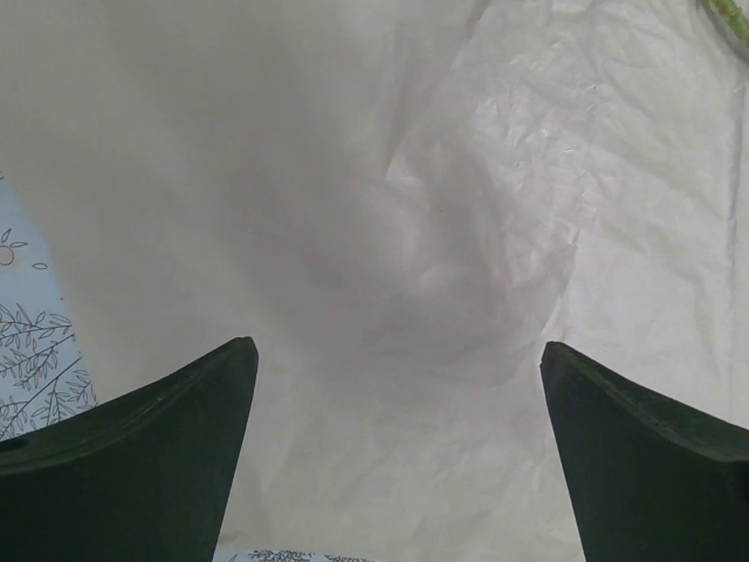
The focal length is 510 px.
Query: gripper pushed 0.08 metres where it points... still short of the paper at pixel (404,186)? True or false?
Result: false
